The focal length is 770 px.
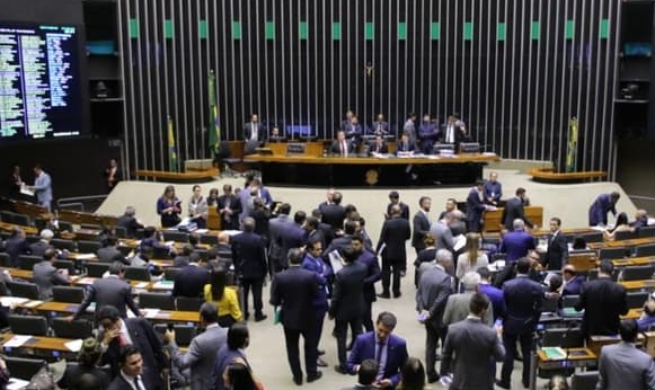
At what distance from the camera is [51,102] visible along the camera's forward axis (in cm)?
1613

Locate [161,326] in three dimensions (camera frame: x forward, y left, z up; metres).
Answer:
(7.72, 1.63, -1.30)

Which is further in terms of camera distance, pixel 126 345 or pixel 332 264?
pixel 332 264

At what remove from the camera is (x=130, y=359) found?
192 inches

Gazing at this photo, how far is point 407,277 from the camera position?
11988mm

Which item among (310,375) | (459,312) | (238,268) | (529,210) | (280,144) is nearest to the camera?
(459,312)

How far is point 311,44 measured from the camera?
66.3 feet

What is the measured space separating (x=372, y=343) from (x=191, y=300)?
314cm

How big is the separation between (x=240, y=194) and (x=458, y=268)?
5.44 meters

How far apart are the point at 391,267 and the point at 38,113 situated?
8602mm

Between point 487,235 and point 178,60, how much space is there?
10.3m

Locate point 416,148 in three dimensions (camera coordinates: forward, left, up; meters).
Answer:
(17.67, -2.05, 1.07)

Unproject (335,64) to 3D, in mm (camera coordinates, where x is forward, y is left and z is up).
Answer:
(20303, -215, 3402)

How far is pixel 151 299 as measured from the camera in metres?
8.31

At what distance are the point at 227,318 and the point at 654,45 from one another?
12.5 metres

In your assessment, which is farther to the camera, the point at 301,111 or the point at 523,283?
the point at 301,111

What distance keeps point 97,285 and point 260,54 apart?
13.6 meters

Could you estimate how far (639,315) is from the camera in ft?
27.0

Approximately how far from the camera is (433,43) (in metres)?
20.1

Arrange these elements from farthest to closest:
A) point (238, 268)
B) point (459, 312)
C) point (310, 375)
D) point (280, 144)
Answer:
point (280, 144) > point (238, 268) > point (310, 375) > point (459, 312)

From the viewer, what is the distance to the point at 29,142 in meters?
15.9

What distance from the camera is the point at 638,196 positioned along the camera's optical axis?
1870 cm

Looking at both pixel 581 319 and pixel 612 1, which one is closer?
pixel 581 319
